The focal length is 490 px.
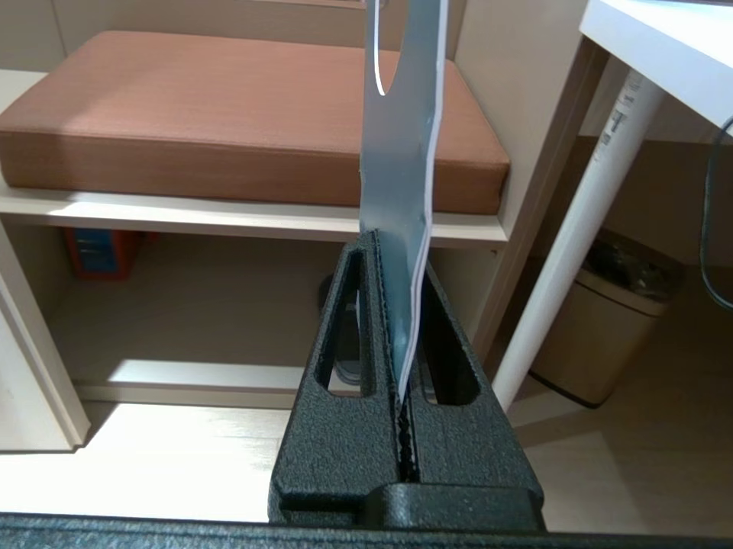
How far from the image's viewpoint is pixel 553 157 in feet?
1.979

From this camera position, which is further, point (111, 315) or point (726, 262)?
point (726, 262)

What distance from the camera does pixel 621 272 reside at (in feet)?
2.854

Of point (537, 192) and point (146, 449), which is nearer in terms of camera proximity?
point (537, 192)

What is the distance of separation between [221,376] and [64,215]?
40.3 centimetres

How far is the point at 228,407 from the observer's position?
3.000 feet

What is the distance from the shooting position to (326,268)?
1127 mm

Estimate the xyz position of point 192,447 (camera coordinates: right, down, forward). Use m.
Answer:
(-0.307, 0.305, 0.850)

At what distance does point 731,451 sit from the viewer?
99.2 centimetres

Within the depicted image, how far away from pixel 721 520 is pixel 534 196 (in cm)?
69.8

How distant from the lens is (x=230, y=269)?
3.579ft

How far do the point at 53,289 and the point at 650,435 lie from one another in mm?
1205

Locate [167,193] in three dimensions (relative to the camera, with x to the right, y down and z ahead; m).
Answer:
(-0.276, -0.113, 0.668)

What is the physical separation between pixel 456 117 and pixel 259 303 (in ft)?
1.791

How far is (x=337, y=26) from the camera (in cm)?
95.8

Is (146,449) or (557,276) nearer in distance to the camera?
(557,276)

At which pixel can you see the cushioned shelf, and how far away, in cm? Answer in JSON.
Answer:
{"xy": [239, 84], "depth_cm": 76.6}

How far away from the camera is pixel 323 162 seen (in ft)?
2.151
